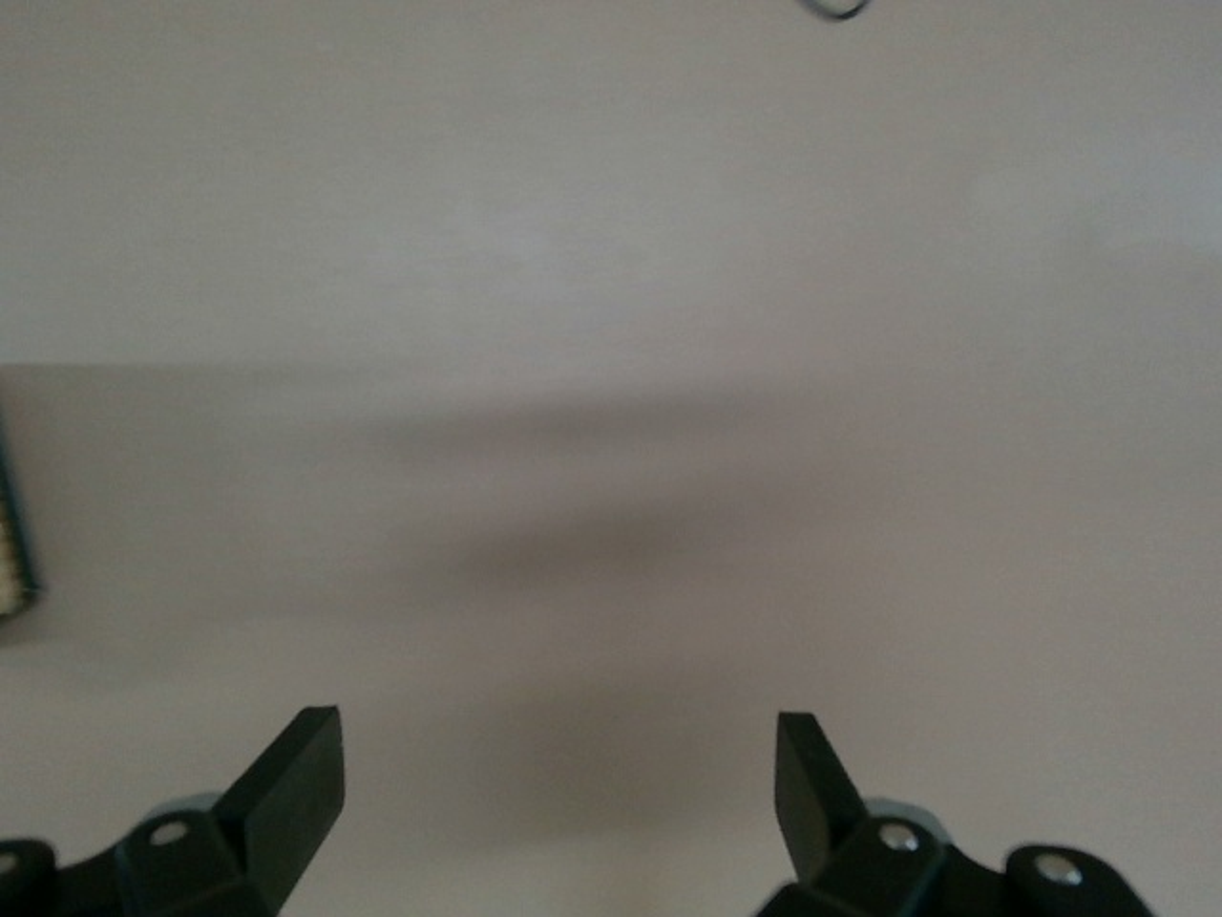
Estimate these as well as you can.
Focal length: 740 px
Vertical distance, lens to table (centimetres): 50
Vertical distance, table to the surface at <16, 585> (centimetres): 2
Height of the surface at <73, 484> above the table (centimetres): 0
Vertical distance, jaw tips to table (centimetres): 35
